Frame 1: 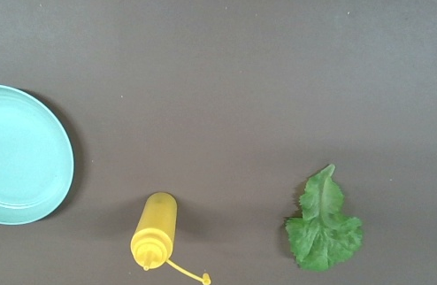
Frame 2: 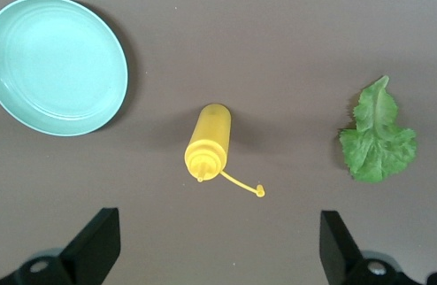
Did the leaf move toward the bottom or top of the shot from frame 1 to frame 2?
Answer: Top.
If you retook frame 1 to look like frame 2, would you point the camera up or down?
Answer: Down.
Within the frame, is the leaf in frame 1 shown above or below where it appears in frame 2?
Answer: Below.
